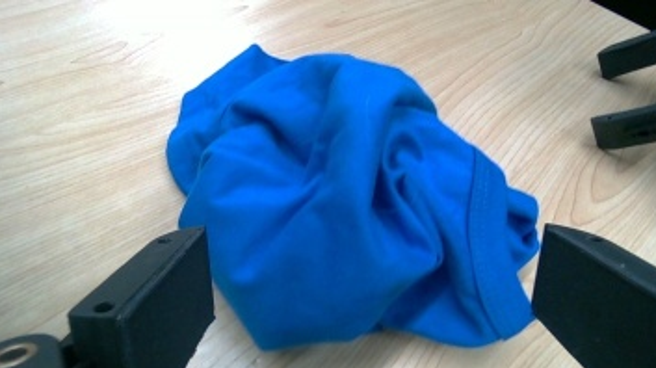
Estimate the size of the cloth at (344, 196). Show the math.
True size ≈ 14.7 cm
Endpoints: (187, 199), (523, 193)
Apparent size = √((523 - 187)² + (199 - 193)²) = 336 px
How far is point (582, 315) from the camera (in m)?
0.082
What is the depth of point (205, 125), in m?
0.197
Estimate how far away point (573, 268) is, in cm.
8.4
